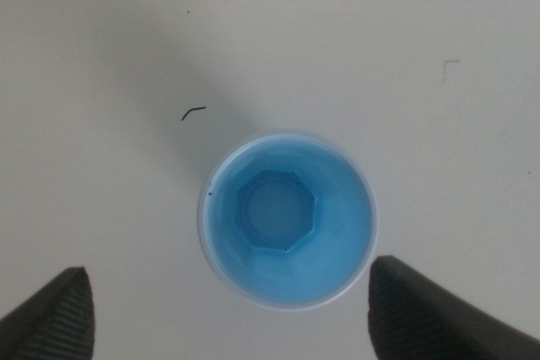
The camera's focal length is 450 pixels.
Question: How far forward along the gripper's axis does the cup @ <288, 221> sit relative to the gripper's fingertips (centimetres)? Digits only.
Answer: 12.5

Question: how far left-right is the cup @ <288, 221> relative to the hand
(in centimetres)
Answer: 3.4 right

